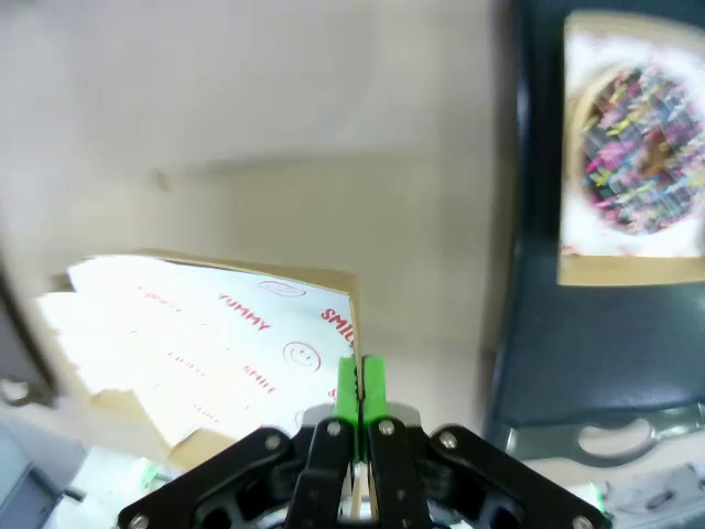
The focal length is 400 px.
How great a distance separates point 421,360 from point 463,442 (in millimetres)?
195

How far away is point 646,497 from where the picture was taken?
1.712m

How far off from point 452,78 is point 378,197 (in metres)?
0.081

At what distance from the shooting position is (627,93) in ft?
0.483

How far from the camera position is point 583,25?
0.139m

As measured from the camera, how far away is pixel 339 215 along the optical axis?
24.1 centimetres

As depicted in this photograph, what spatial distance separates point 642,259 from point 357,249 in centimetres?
18.3

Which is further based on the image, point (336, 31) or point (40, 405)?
point (40, 405)

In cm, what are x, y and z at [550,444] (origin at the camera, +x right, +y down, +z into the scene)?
(17.0, 15.0, 30.3)

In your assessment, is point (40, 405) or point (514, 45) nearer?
point (514, 45)

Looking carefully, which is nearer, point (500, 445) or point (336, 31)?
point (336, 31)

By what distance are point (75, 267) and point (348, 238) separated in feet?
0.808

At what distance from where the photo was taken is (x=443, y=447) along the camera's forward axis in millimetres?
95

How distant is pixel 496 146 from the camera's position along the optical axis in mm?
207

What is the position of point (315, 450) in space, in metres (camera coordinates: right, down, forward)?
(-0.011, 0.044, 0.093)

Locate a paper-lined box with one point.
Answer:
(209, 331)

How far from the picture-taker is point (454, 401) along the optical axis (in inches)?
12.07

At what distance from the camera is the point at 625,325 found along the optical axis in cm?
25.2
